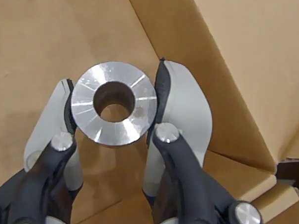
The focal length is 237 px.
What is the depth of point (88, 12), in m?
0.182
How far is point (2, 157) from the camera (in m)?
0.164
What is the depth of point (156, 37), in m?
0.173
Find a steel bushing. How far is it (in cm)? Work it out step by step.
Location: (113, 130)
Edge pixels: (71, 104), (157, 104)
Apparent size = 157 - 71 = 86 px
Actual size ~ 4.0 cm
Distance from the camera = focal length * actual size / apparent size = 237 * 4.0 / 86 = 11.0 cm
